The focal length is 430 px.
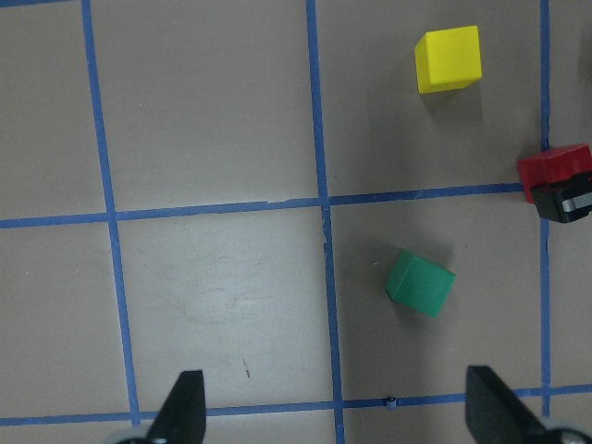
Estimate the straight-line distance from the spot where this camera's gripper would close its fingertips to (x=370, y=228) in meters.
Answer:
0.327

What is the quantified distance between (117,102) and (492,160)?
413mm

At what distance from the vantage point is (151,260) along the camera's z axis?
0.485 meters

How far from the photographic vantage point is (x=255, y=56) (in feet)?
1.502

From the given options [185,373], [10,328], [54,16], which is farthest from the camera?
[10,328]

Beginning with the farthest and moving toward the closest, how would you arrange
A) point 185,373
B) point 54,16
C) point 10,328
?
point 10,328 > point 54,16 > point 185,373

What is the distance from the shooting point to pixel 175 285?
19.21 inches

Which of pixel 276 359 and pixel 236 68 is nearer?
pixel 236 68

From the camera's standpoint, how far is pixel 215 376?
1.639ft

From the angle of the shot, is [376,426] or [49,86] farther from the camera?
[376,426]

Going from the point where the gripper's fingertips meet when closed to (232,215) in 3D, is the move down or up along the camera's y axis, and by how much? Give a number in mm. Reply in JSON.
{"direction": "up", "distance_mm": 67}

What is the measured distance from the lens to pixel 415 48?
447 mm

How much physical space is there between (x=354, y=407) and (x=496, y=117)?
36.2cm

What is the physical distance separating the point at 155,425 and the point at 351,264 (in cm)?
38.2

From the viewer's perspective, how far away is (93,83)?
464 mm

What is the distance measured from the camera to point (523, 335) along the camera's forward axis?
48.7cm

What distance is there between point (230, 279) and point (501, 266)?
304 mm

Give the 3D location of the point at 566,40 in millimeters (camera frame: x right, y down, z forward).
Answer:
(283, -194, 450)

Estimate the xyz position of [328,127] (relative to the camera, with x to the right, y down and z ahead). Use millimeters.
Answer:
(33, -105, 465)

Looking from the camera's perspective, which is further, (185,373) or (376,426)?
(376,426)

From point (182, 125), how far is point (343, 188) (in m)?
0.189

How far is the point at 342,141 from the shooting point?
1.529 feet

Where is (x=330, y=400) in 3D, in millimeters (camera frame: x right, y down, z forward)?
(38, 207, 500)

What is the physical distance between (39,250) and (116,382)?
0.176 m

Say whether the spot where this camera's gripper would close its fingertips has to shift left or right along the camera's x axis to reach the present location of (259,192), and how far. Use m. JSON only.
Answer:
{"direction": "left", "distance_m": 0.056}

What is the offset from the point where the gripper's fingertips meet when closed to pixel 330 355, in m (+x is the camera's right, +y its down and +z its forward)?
(0.025, 0.094, 0.334)

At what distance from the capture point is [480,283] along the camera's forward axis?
481 mm
